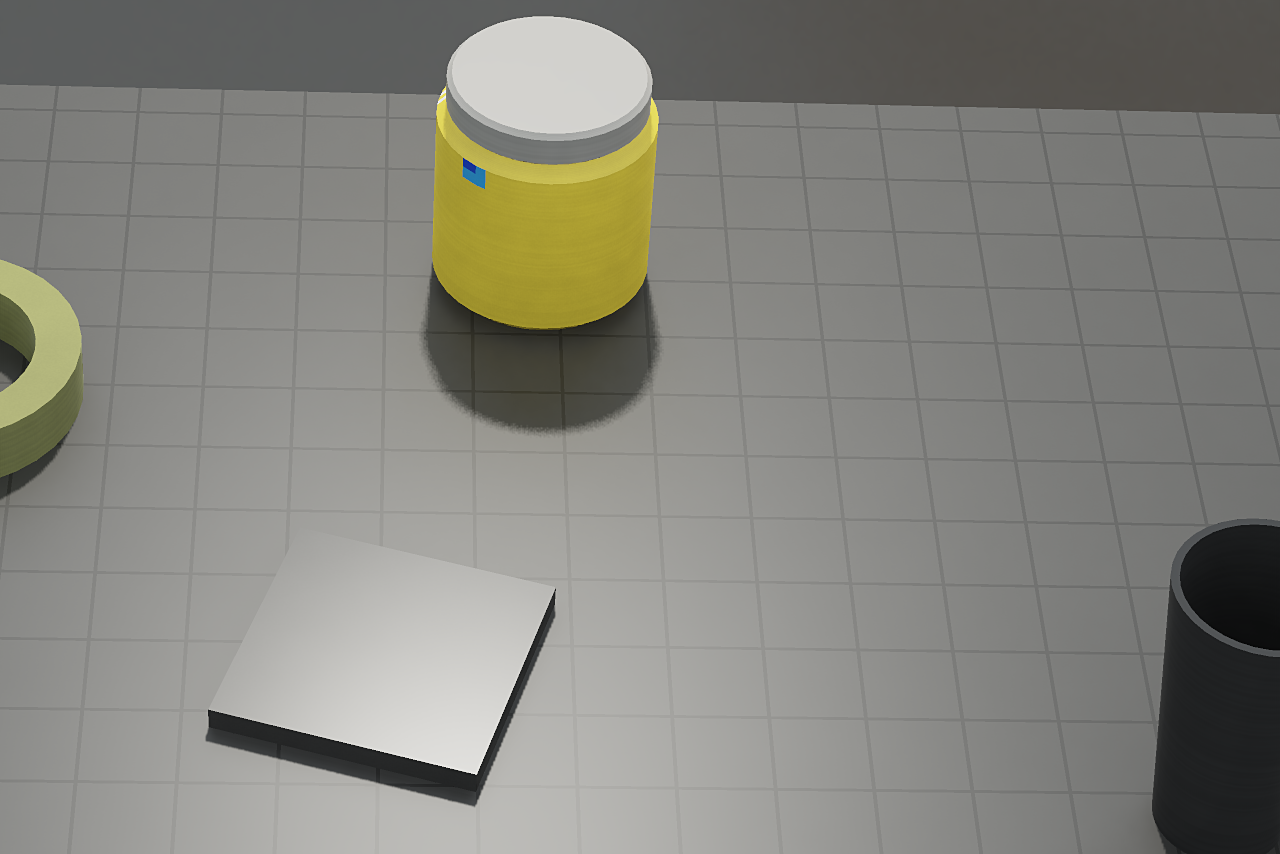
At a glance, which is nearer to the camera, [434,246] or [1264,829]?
[1264,829]

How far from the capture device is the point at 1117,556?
4.778 feet

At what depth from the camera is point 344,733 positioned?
1353 millimetres

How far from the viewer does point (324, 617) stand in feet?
4.576

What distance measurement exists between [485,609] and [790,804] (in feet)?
0.446

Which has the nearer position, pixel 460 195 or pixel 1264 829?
pixel 1264 829

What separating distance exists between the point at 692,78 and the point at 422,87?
0.696ft

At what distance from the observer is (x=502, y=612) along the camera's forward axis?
1402 millimetres

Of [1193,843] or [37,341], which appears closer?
[1193,843]

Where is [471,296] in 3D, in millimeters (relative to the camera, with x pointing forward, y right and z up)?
(1527, -66, 51)

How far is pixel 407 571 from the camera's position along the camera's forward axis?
1415 mm

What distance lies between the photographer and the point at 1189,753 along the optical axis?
4.305 ft

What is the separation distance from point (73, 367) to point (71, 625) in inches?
4.58

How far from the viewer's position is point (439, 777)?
134.8 cm

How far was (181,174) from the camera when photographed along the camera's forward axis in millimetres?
1595

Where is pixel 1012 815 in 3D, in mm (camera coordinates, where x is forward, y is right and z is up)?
(1354, 130, -135)

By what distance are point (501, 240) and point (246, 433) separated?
123mm

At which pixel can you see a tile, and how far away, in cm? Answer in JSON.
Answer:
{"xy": [384, 659], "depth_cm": 138.1}
